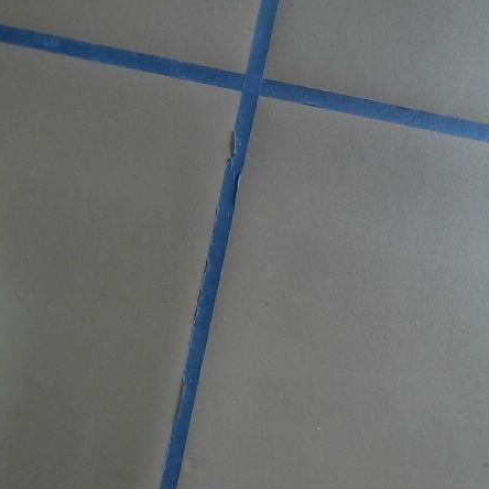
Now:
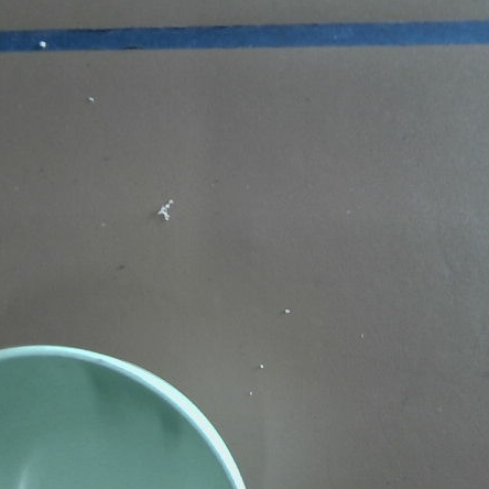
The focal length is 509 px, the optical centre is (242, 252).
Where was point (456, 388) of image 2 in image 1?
[81, 299]
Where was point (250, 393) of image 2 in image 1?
out of view
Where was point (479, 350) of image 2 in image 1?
[100, 277]
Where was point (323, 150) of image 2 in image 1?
[23, 125]
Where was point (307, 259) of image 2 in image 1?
[0, 199]
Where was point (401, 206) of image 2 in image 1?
[68, 174]
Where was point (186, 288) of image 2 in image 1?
out of view
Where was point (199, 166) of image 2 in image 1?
out of view
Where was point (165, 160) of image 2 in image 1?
out of view
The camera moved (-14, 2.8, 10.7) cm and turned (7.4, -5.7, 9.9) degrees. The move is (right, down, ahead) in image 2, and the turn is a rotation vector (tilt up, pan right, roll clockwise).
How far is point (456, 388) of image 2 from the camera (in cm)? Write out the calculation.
Same point in image 1: (81, 299)
Lens distortion: small
Corrected for the turn = (81, 299) rotated by (-7.4, 5.7, -9.9) degrees = (148, 387)
Parallax in x = 148 - 456 = -308 px
Pixels from centre = 148 - 242 = -94 px
Depth = (focal length × move right - pixels from centre × move ahead) / parallax = (509 × (-14) - (-94) × 10.7) / (-308) = (-7126 - (-1005.8)) / (-308) = -6120.2 / (-308) = 19.9 cm
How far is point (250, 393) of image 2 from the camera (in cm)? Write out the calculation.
Same point in image 1: out of view, so can't triangulate
Estimated depth ≈ 20.6 cm
